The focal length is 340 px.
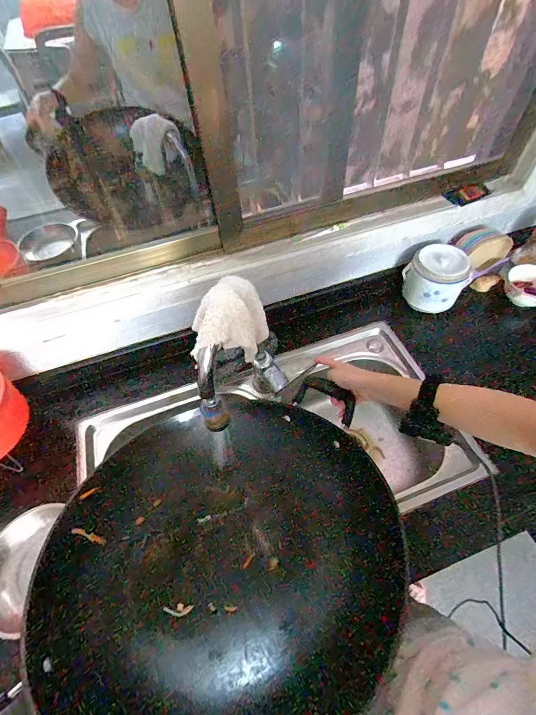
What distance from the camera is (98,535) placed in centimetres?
50.3

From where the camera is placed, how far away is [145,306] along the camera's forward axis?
72.4 cm

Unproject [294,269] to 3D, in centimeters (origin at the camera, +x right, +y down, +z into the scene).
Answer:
(6.4, -20.9, 80.7)

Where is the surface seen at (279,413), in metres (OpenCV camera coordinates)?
(0.021, 0.103, 0.632)

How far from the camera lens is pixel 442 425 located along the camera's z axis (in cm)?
46.7

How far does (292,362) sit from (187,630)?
21.39 inches

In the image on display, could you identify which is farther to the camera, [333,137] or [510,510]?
[333,137]

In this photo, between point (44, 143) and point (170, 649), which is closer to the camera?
point (170, 649)

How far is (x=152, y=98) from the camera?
1.107 metres

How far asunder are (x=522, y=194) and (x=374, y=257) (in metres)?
0.409

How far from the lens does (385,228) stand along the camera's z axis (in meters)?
0.785

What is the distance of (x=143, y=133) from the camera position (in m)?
0.846

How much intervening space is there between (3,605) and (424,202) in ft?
3.816

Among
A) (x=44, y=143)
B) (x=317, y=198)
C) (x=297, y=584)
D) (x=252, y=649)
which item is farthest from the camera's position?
(x=44, y=143)

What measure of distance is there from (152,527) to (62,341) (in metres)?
0.421

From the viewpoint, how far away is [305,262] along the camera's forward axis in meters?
0.803

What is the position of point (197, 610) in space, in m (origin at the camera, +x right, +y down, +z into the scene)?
(-0.099, 0.355, 0.479)

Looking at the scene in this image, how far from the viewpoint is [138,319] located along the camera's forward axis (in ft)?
2.402

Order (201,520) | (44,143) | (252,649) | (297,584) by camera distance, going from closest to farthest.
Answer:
(252,649) → (297,584) → (201,520) → (44,143)

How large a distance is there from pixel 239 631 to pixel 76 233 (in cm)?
115.5

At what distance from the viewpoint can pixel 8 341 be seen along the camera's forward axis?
2.226 feet

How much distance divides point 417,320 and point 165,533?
2.484ft

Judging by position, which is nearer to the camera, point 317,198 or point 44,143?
point 317,198
